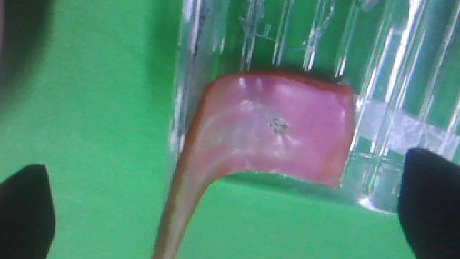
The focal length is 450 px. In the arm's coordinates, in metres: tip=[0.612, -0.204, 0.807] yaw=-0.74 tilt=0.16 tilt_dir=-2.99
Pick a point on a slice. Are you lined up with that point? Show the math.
Slice: pixel (270, 122)
Where the gripper would land: (228, 102)
Gap right in the image ≈ 0.016 m
Gap up in the image ≈ -0.010 m
Image right, in the arm's axes = (cos(yaw), sin(yaw)) = (cos(-0.74), sin(-0.74)) = (0.738, -0.674)
Image up, in the arm's axes = (-sin(yaw), cos(yaw)) = (0.674, 0.738)
Move = gap right × image right + gap up × image up = 0.016 × (0.738, -0.674) + (-0.010) × (0.674, 0.738) = (0.005, -0.018) m
Target = tip + move = (0.612, -0.204) + (0.005, -0.018) = (0.617, -0.222) m
Length of the move = √(0.005² + (-0.018)²) = 0.019 m
Lined up (within 0.02 m)? 0.019 < 0.02, so yes
